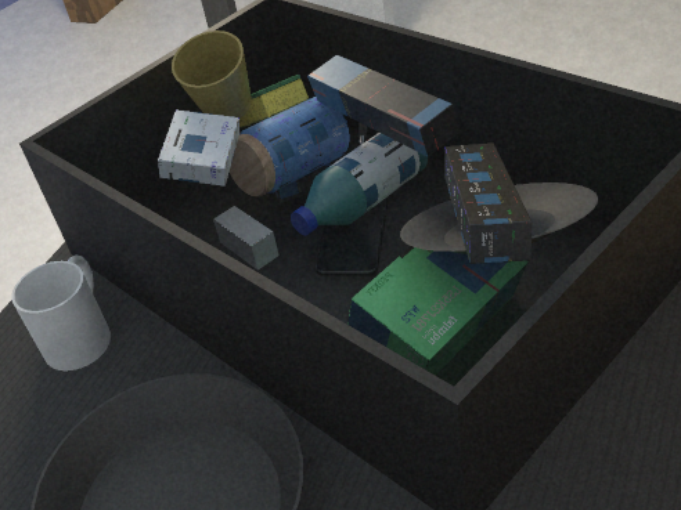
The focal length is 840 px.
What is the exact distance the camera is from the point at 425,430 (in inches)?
25.02

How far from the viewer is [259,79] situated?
1144 mm

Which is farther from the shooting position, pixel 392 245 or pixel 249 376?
pixel 392 245

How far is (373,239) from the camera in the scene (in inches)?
37.68

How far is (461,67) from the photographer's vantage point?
0.942 m

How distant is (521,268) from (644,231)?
0.422ft

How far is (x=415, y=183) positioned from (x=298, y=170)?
0.158 m

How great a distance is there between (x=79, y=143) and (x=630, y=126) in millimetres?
601

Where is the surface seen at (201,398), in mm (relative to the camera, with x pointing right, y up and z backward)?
(-134, -139, -799)

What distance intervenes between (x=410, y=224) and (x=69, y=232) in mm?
421

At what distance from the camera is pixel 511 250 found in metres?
0.671

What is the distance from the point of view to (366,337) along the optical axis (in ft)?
2.083

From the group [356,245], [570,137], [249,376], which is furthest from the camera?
[356,245]

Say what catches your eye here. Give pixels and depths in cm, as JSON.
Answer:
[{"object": "bottle", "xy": [357, 183], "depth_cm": 94.0}, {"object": "box", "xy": [487, 205], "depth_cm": 69.3}, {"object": "mug", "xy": [67, 324], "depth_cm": 84.3}]

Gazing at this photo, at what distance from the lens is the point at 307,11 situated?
3.495 ft

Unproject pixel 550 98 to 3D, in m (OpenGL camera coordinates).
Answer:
(0.216, 0.162, -0.884)

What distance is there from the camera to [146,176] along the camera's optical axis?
105.9 cm
